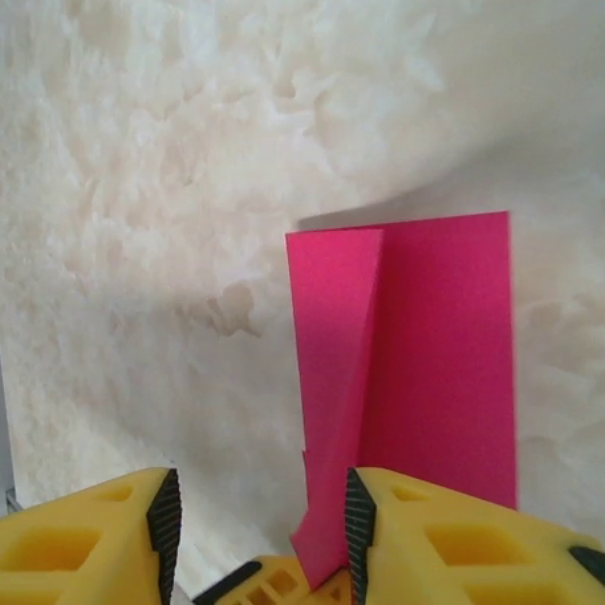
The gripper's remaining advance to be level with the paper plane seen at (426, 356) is 8.6 centimetres.
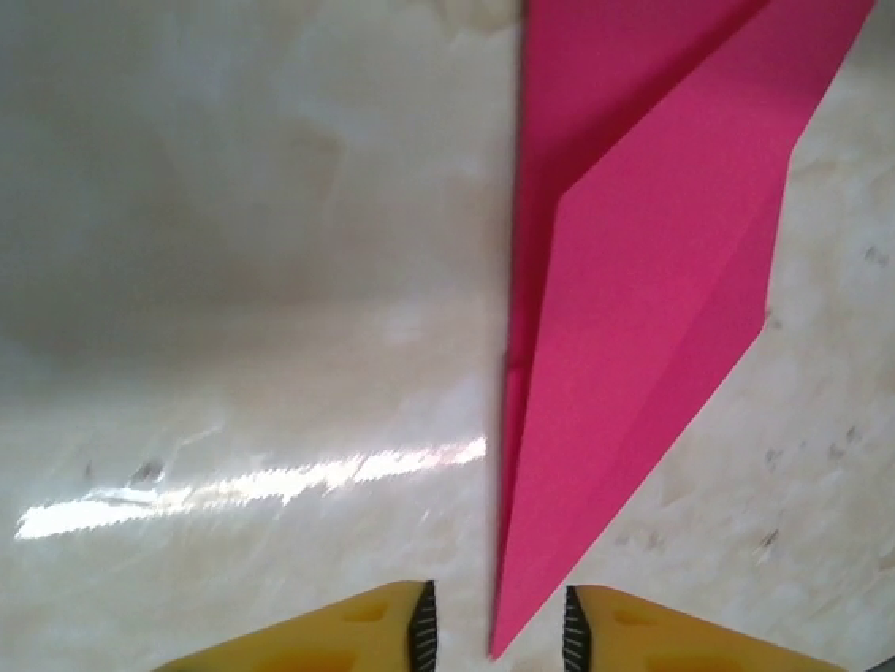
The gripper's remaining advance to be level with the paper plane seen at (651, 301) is 9.3 centimetres.
